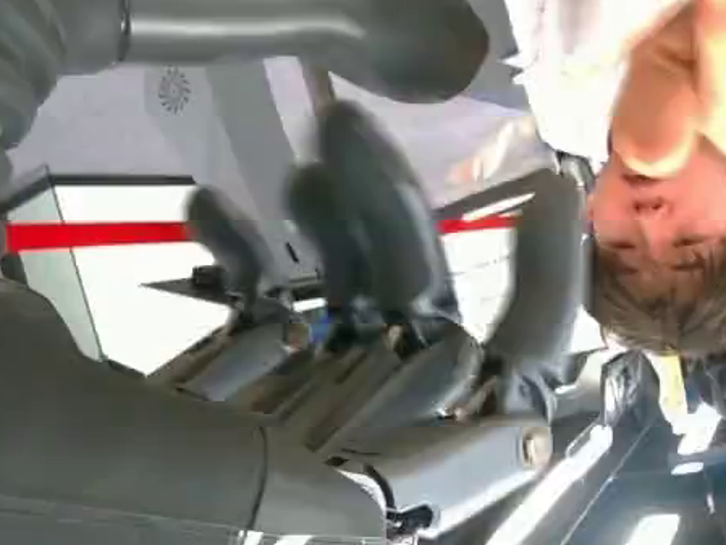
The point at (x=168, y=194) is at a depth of 356.8 cm.
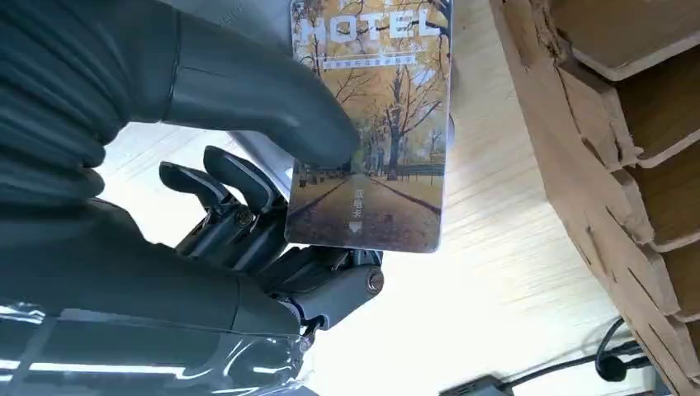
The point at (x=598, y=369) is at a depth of 35.2 cm.
